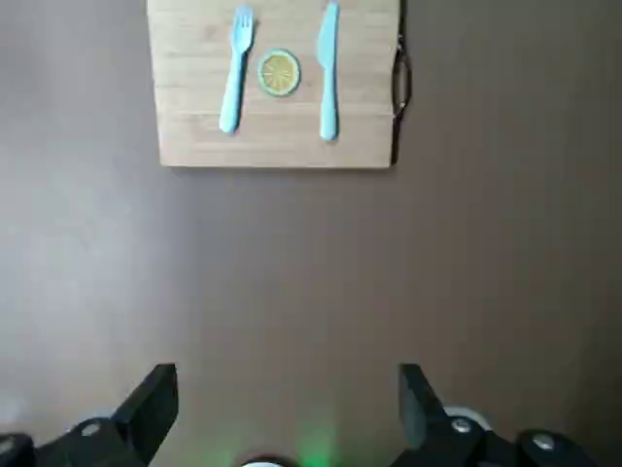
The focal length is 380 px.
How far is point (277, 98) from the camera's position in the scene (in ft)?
1.706

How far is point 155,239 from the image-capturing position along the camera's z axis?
23.09 inches

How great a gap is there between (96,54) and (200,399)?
56.7 centimetres

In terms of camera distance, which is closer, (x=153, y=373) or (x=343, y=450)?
(x=153, y=373)

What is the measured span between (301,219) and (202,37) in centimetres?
28.4

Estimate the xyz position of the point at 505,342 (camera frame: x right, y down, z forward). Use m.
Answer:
(0.322, 0.180, 0.623)

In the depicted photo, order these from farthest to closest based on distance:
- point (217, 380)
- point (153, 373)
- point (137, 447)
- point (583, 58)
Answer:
point (217, 380), point (583, 58), point (153, 373), point (137, 447)

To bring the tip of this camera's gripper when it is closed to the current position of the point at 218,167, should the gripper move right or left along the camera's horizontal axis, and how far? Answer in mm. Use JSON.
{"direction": "left", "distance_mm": 130}

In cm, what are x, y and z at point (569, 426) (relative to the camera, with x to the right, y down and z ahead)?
(45.5, 33.9, 66.2)

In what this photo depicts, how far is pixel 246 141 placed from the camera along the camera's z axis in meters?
0.535

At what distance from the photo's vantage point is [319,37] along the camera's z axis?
1.637 ft

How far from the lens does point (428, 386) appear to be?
0.398ft

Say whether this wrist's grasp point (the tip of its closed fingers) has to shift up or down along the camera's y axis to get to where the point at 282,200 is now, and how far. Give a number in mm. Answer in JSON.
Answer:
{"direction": "up", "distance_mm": 106}

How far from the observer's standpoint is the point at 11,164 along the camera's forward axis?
1.835ft

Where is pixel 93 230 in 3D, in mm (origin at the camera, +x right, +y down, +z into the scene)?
(-341, -8, 584)

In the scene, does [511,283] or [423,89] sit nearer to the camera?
[423,89]

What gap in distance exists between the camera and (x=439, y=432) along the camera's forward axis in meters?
0.103

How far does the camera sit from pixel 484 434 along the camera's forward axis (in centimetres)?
9.4

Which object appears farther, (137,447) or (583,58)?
(583,58)

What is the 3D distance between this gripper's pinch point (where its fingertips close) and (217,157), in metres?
0.440

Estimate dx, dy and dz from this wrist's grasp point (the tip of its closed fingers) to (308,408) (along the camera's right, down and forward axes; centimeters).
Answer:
(0.2, 25.0, 50.4)

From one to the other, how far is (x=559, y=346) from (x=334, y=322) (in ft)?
1.242

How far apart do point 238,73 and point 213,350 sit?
0.438 m

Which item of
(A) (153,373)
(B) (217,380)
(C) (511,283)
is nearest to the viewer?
(A) (153,373)

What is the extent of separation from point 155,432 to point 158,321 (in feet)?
1.794

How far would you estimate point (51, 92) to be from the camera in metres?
0.533

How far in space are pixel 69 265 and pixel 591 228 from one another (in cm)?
82.0
